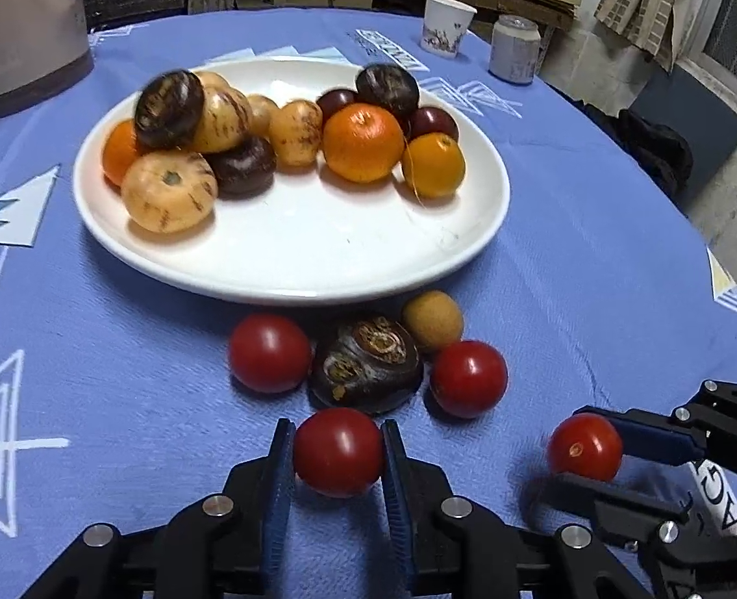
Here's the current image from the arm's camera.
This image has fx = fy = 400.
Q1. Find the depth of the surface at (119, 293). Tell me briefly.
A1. Approximately 16.6 centimetres.

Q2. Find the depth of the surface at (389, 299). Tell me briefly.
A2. Approximately 18.6 centimetres.

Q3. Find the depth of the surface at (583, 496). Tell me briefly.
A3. Approximately 10.8 centimetres.

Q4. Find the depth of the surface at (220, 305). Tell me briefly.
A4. Approximately 17.3 centimetres.

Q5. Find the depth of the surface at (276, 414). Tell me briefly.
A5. Approximately 14.7 centimetres.

